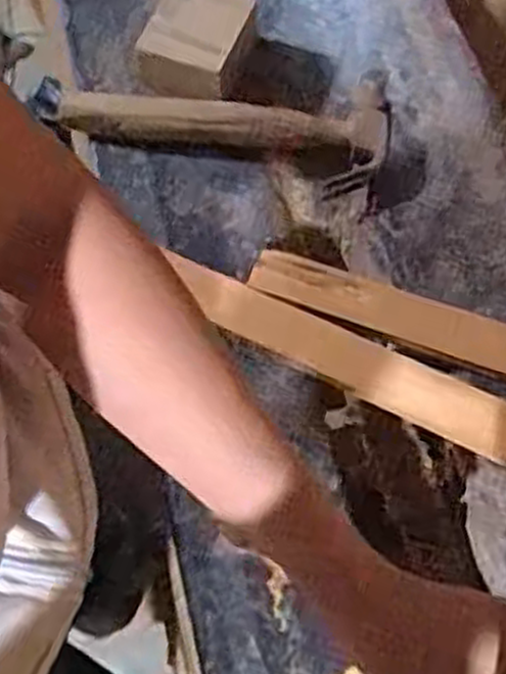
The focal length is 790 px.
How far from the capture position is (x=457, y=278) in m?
0.686

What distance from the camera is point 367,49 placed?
0.763 metres

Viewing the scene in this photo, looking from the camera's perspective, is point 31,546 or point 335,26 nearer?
point 31,546

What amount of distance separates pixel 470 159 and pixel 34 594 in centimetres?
52.3

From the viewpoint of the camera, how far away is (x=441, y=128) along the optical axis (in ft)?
2.384

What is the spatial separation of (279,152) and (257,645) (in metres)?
0.402

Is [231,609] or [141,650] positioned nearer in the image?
[231,609]

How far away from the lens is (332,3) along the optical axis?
78.8 cm

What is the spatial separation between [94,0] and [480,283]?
19.64 inches

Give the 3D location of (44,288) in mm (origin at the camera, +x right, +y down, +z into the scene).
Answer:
(-91, -22, 349)

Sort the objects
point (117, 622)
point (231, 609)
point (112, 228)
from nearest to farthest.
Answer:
point (112, 228), point (231, 609), point (117, 622)

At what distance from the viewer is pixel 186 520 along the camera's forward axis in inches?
24.25

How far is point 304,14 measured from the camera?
0.787m

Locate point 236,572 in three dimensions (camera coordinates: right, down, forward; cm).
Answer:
(-1.1, 16.6, 60.3)

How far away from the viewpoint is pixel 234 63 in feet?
2.312

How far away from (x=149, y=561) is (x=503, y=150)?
2.444 feet

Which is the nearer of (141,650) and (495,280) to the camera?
(495,280)

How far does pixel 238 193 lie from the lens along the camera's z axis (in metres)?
0.711

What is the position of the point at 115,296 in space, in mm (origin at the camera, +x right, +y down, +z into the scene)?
(-60, -18, 349)

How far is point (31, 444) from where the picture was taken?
0.392 m

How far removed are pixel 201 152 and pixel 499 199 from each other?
0.902ft

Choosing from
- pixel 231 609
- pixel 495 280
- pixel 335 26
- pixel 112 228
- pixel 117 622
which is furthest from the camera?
pixel 117 622

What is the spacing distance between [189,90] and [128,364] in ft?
1.409
